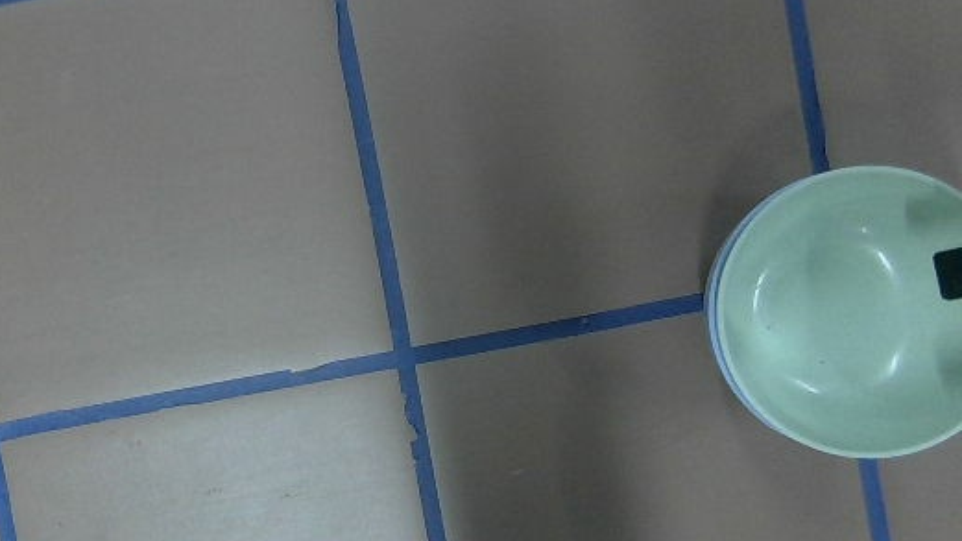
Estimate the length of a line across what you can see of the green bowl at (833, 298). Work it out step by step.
True span: about 13.9 cm
Edges: (833, 172), (833, 453)
Apparent span = 453 - 172 = 281 px
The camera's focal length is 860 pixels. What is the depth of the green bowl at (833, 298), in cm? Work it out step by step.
Depth = focal length * true span / apparent span = 860 * 13.9 / 281 = 42.5 cm
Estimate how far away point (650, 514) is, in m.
0.482
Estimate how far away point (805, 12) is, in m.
0.460
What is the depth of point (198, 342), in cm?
48.2
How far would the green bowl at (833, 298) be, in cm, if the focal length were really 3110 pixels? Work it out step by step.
Depth = focal length * true span / apparent span = 3110 * 13.9 / 281 = 153.8 cm
